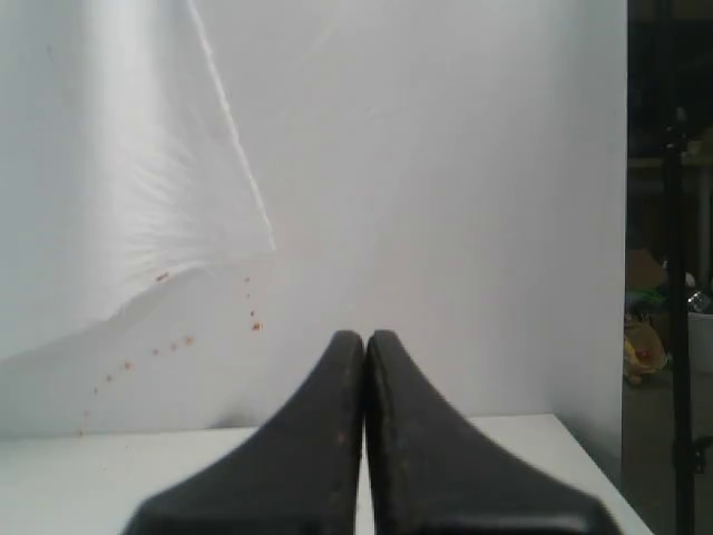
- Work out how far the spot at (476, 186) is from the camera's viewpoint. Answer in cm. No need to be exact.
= 63
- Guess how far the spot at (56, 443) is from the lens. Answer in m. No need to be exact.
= 0.70
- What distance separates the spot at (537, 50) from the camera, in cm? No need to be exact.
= 60
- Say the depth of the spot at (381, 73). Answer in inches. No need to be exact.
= 24
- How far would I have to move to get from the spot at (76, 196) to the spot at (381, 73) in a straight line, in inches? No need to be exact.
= 14
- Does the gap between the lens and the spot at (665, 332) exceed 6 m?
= no
